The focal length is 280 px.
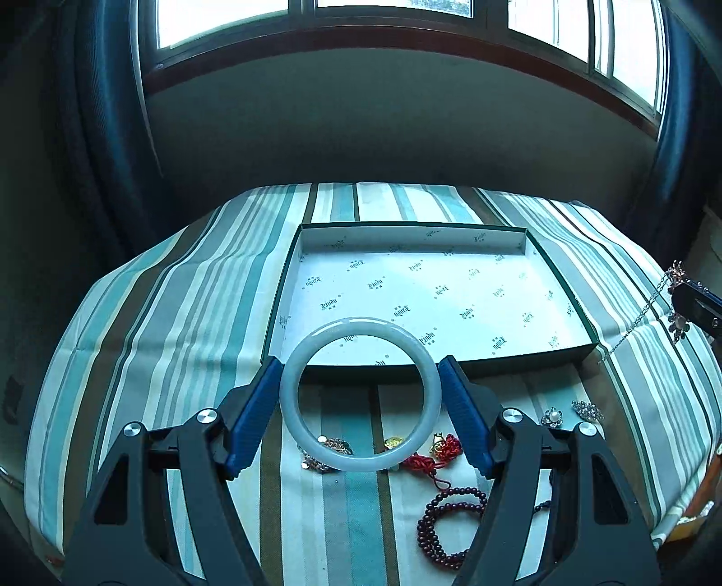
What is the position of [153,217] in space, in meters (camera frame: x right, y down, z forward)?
(-0.607, -0.218, 0.627)

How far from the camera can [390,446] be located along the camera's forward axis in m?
0.184

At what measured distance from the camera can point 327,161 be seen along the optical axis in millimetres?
735

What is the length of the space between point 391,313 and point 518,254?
229 millimetres

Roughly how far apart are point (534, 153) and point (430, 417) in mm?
951

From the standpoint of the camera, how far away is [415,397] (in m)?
0.222

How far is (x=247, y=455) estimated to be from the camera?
0.231ft

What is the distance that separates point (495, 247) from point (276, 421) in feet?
1.176

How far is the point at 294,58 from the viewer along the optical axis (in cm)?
51.3

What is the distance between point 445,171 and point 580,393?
735mm

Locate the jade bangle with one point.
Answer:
[289, 397]

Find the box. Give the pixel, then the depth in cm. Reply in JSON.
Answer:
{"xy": [316, 253], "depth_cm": 36.3}

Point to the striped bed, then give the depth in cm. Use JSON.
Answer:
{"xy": [136, 338], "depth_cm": 25.5}

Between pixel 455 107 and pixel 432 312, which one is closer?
pixel 432 312

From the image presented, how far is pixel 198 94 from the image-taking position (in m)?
0.537

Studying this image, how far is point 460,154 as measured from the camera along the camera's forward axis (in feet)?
2.374

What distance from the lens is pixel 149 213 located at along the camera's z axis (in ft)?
1.977

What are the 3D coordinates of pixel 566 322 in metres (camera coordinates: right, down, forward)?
(0.245, 0.036, 0.263)

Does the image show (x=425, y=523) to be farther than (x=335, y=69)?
No
